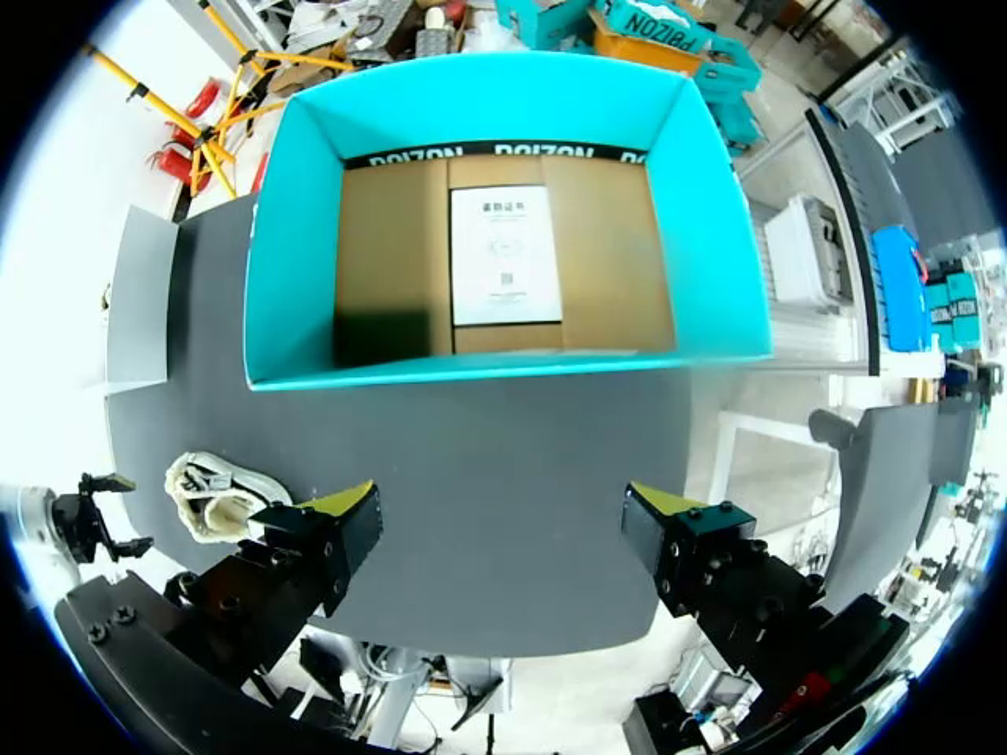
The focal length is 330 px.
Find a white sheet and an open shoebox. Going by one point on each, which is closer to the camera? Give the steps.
White sheet: at (504, 252), depth: about 34.5 cm
Open shoebox: at (299, 252), depth: about 26.2 cm
Compare the depths: 26.2 < 34.5
Answer: open shoebox
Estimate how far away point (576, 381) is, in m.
0.35
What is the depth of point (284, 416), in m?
0.35
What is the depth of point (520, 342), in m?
0.35
